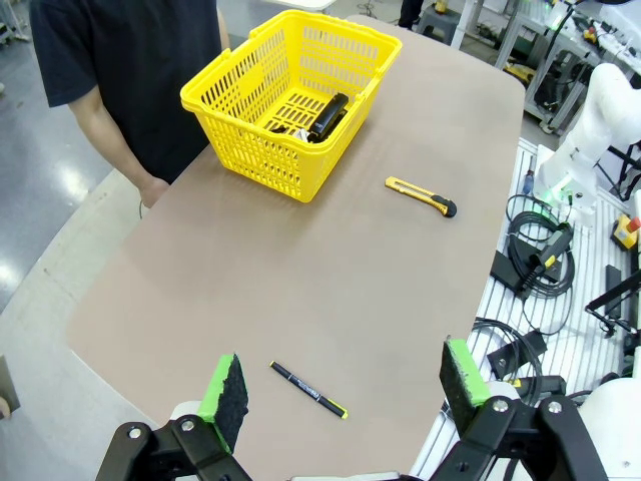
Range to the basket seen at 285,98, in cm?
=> 75.8 centimeters.
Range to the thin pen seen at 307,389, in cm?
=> 48.8 centimeters.
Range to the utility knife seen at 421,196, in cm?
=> 65.6 centimeters.
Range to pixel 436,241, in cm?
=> 62.3 centimeters.
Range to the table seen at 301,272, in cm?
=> 58.1 centimeters.
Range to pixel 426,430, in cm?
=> 47.2 centimeters.
